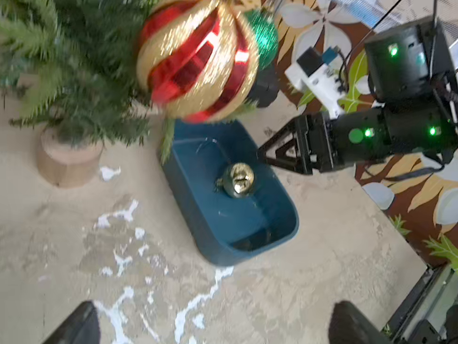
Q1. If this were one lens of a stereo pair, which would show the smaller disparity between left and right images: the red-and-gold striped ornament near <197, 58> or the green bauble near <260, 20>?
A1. the green bauble

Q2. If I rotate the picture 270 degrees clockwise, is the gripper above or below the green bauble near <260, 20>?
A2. below

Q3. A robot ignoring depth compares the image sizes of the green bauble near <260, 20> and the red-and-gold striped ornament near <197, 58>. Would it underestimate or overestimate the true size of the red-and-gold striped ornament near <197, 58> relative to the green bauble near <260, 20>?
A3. overestimate

